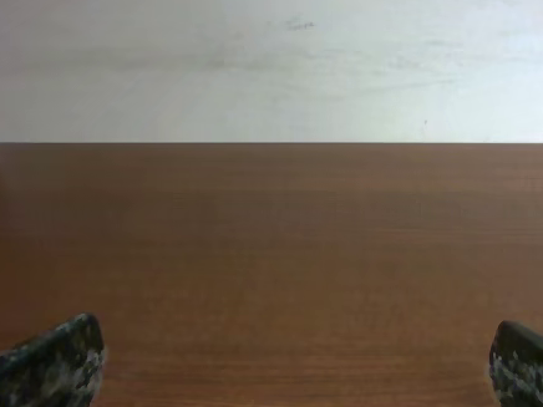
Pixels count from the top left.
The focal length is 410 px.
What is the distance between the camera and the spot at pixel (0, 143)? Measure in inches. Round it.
27 inches.
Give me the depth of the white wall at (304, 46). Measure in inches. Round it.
21 inches.
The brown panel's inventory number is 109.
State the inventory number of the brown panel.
The brown panel's inventory number is 109.
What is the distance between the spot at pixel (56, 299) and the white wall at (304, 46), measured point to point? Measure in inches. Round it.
16 inches.
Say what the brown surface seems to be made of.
Wood or wood-look laminate
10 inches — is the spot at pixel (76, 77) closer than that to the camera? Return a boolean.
False
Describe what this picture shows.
A plain brown, wood-grained surface sits below a pale, lightly marked white surface, with two dark, speckled gripper tips at the lower left and right edges.
